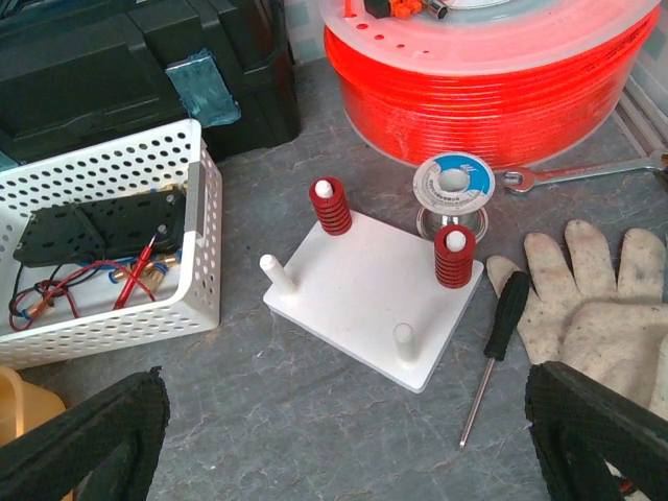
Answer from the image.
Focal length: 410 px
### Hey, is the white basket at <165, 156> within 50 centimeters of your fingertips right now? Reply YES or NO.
YES.

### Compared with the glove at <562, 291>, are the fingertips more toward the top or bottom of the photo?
Bottom.

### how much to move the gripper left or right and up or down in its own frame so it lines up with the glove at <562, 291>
Right: 17.8 centimeters; down: 10.1 centimeters.

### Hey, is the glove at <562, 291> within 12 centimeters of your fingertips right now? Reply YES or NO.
NO.

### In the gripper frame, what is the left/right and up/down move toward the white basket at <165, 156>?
Left: 18.4 centimeters; down: 3.3 centimeters.

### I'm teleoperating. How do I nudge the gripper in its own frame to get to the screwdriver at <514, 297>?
Right: 13.8 centimeters; down: 10.4 centimeters; forward: 19.6 centimeters.

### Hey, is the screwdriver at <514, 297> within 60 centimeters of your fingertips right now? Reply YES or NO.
YES.

